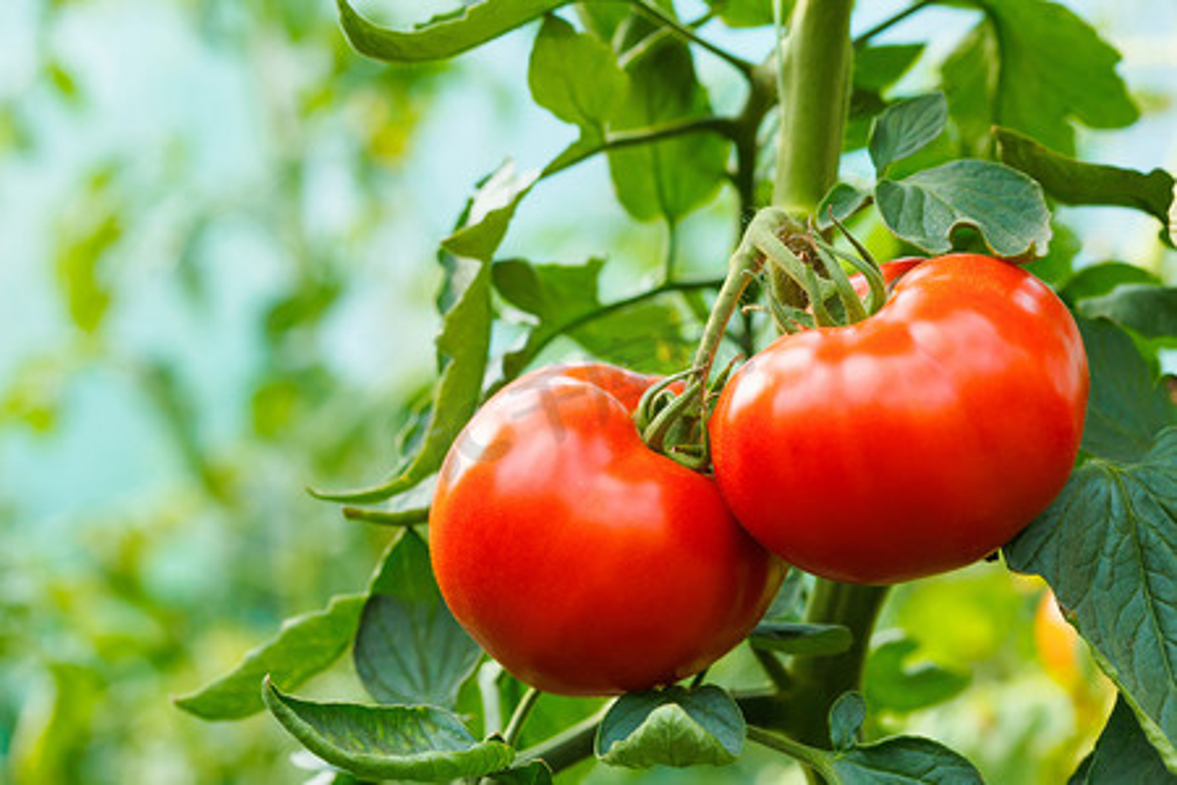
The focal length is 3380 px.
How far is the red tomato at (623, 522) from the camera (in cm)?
63.5
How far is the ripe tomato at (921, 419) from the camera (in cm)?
61.4
